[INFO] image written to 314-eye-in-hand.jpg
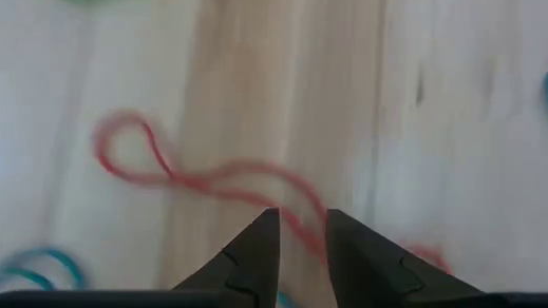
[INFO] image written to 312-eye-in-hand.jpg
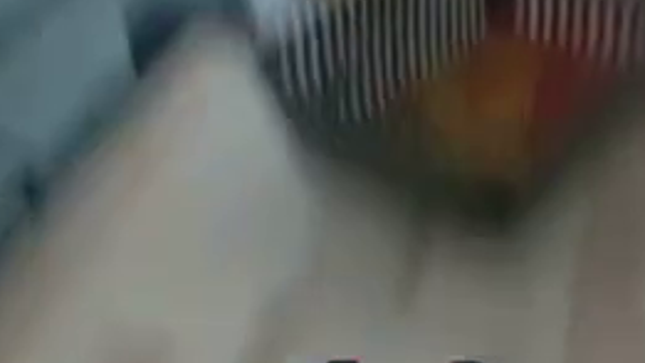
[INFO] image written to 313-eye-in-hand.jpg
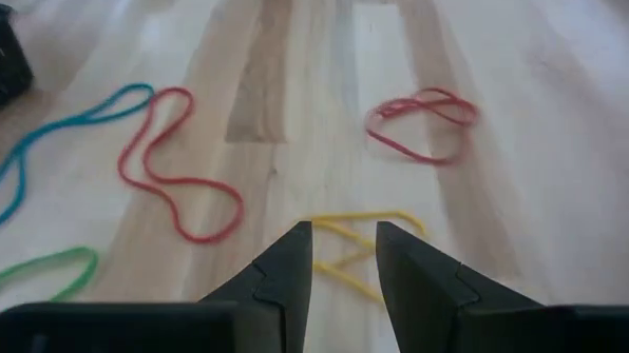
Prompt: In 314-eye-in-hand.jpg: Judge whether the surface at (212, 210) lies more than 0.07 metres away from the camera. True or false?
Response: True

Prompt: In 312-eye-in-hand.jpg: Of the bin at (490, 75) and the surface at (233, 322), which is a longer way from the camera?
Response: The bin at (490, 75)

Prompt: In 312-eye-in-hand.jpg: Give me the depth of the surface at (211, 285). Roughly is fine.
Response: 0.25 metres

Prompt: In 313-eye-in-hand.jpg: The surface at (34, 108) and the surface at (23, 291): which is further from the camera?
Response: The surface at (34, 108)

